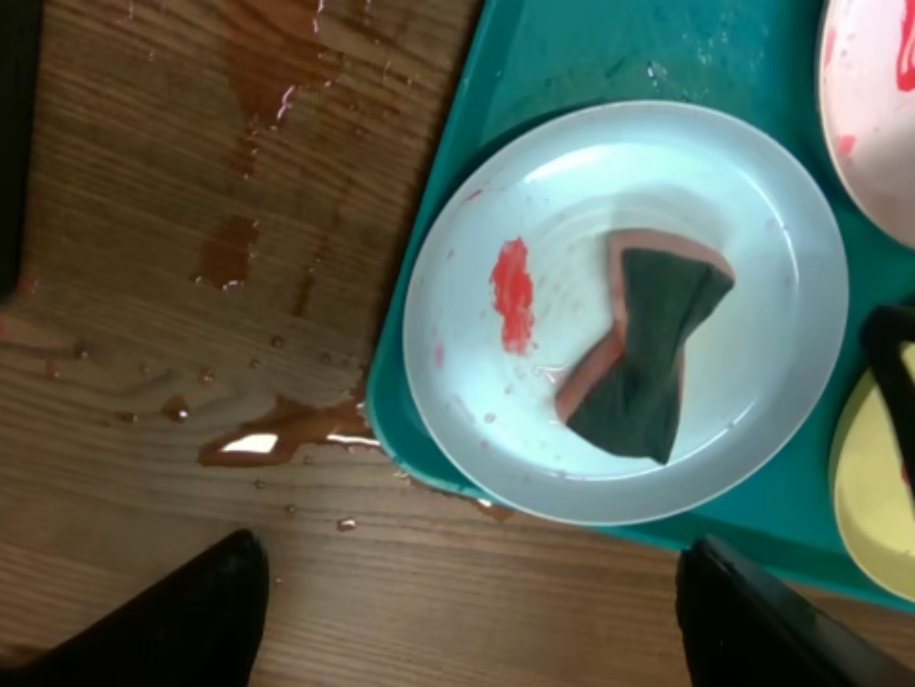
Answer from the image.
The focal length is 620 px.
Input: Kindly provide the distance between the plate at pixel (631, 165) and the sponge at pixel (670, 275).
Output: They're about 1.9 inches apart.
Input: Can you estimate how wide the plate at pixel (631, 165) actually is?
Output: I'd put it at 7.3 inches.
